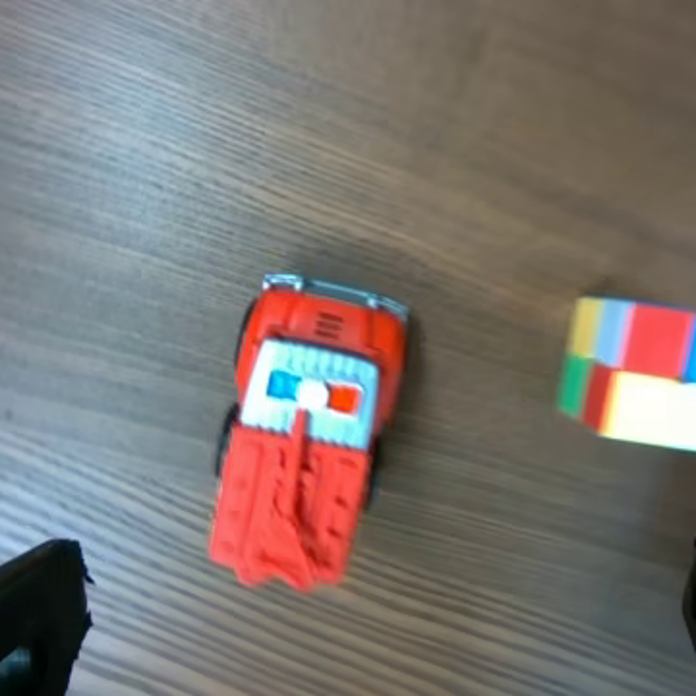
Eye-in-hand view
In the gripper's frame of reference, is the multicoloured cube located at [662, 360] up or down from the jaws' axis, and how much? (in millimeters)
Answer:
Go 27 mm down.
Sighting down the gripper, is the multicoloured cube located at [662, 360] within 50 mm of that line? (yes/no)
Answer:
No.
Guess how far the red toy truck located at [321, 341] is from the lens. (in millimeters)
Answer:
Maybe 212 mm.
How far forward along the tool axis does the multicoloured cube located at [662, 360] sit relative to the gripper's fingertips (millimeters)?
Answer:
Something like 124 mm.
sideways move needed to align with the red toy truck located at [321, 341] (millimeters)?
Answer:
Looks like 22 mm left.
